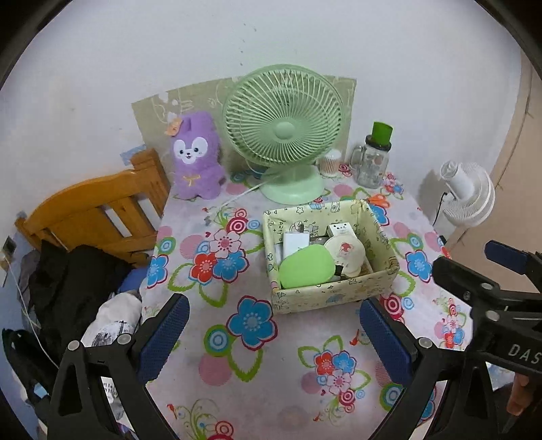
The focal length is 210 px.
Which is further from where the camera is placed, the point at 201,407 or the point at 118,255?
the point at 118,255

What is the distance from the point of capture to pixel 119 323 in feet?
1.421

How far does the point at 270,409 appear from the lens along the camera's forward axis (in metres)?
0.237

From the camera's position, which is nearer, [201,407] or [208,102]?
[201,407]

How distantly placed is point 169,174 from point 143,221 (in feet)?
0.689

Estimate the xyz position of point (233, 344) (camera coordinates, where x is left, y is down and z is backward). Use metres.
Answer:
(0.065, 0.179, -0.307)

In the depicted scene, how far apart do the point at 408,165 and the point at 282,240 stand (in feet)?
2.129

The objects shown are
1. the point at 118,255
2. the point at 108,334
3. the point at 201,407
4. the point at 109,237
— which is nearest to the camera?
the point at 201,407

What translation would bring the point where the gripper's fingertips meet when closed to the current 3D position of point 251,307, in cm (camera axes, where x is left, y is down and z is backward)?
(3.8, 9.0, -21.8)

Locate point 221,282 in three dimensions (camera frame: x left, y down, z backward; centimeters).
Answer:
(9.8, 8.7, -38.2)

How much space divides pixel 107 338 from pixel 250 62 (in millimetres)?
802

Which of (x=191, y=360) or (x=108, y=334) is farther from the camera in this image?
(x=108, y=334)

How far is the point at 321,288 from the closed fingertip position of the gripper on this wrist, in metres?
0.152

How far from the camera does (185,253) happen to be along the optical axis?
424mm

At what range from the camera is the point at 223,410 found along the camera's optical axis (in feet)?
0.765

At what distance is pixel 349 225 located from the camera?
1.251ft

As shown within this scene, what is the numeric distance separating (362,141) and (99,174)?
870 millimetres

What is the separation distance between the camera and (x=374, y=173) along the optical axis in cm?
49.6

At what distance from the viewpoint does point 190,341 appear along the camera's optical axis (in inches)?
12.13

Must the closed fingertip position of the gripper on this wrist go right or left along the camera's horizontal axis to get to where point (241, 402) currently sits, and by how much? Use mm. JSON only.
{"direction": "left", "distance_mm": 49}

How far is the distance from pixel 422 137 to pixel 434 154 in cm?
13.3

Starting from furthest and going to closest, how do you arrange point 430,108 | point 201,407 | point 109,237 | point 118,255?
point 118,255, point 109,237, point 430,108, point 201,407

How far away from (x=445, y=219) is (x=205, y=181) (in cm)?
141.9

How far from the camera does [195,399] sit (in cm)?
24.2

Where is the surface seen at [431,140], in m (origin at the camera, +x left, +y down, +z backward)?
(-0.620, -0.376, -0.575)

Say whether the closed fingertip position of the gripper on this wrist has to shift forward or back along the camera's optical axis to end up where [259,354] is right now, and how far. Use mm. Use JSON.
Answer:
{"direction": "forward", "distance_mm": 166}

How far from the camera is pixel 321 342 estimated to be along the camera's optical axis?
30.4 cm
